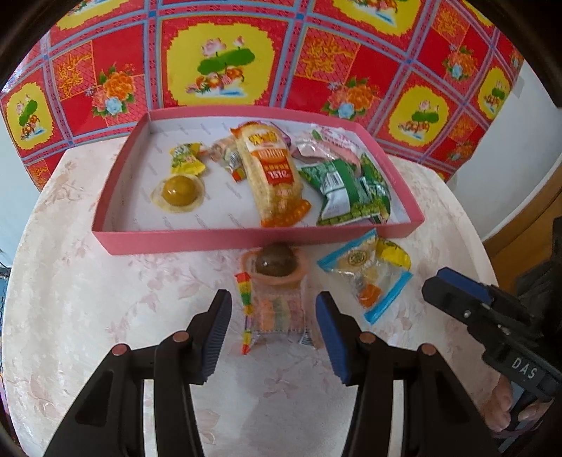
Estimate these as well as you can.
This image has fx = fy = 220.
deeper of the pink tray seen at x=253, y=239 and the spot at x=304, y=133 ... The spot at x=304, y=133
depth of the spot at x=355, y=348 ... 7 cm
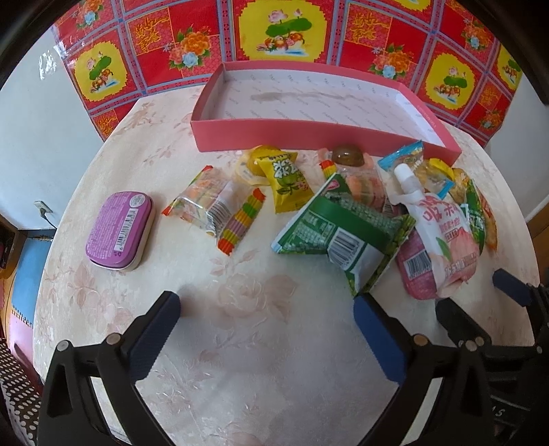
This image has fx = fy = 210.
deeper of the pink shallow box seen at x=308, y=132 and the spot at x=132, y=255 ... The pink shallow box seen at x=308, y=132
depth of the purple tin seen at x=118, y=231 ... 12 cm
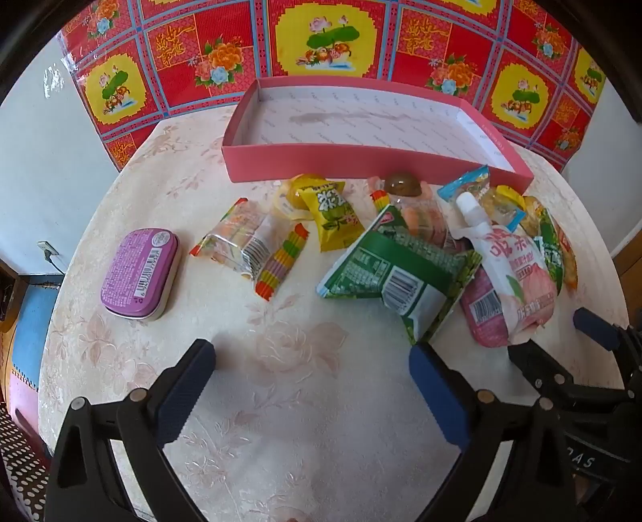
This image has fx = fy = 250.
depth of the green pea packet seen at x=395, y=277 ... 10 cm
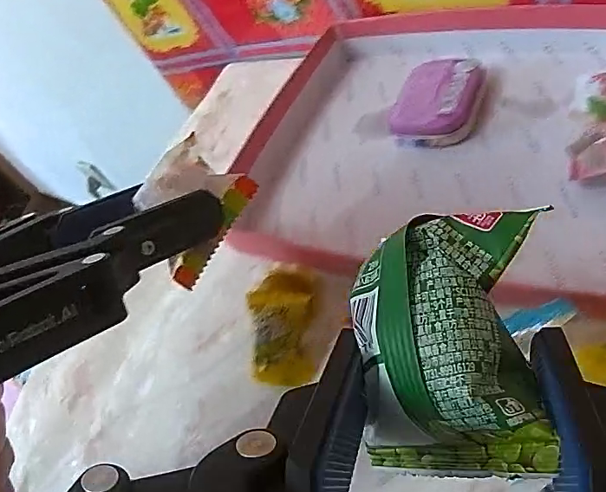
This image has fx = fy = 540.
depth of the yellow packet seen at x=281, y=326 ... 25 cm
